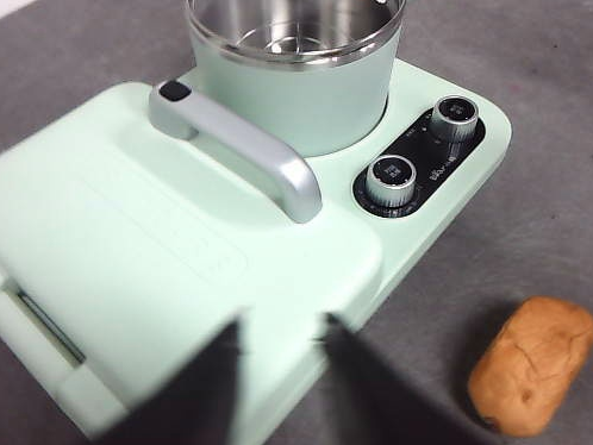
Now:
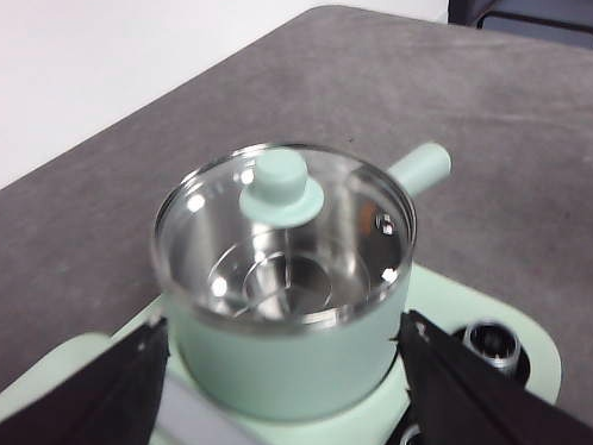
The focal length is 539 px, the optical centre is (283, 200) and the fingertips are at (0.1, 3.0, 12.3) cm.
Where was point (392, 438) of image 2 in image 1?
[365, 168]
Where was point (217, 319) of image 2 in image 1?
[240, 55]
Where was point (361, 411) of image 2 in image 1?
[345, 153]
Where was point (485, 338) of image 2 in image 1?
[451, 107]
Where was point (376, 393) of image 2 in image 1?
[358, 144]
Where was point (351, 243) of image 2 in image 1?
[348, 34]
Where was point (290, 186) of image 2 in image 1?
out of view
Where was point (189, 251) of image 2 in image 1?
[221, 20]
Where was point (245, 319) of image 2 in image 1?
[262, 55]
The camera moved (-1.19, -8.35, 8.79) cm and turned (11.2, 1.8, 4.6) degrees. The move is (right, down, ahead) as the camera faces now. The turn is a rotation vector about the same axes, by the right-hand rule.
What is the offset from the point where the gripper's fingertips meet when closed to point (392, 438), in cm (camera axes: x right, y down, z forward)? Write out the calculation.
In image 1: (365, 168)
Lens distortion: small
Without the rotation = (365, 168) rotated by (-11.2, -1.8, -4.6) degrees = (350, 268)
Parallax in y = 268 - 438 = -170 px
Pixels from centre = 268 - 200 = 68 px
Depth = (focal length * move down - pixels from centre * move ahead) / parallax = (539 * (-8.35) - 68 * 8.79) / (-170) = (-4500.65 - 597.72) / (-170) = -5098.37 / (-170) = 30.0 cm
Right of the camera = (x - centre x) * depth / focal length = (392 - 283) * 30.0 / 539 = 6.1 cm
Down from the camera = (y - centre y) * depth / focal length = (438 - 200) * 30.0 / 539 = 13.2 cm
Offset = (right, down, depth) - fingertips = (6.1, 13.2, 30.0) - (0.1, 3.0, 12.3) = (6.0, 10.2, 17.7) cm
Between the fingers? no
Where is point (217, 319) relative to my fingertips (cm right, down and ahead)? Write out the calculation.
In image 1: (240, 55)
Lens distortion: small
Without the rotation = (240, 55) rotated by (-11.2, -1.8, -4.6) degrees = (217, 168)
Parallax in y = 168 - 319 = -151 px
Pixels from centre = 168 - 200 = -32 px
Depth = (focal length * move down - pixels from centre * move ahead) / parallax = (539 * (-8.35) - (-32) * 8.79) / (-151) = (-4500.65 - (-281.28)) / (-151) = -4219.37 / (-151) = 27.9 cm
Right of the camera = (x - centre x) * depth / focal length = (217 - 283) * 27.9 / 539 = -3.4 cm
Down from the camera = (y - centre y) * depth / focal length = (319 - 200) * 27.9 / 539 = 6.2 cm
Offset = (right, down, depth) - fingertips = (-3.4, 6.2, 27.9) - (0.1, 3.0, 12.3) = (-3.5, 3.2, 15.6) cm
Between the fingers? no
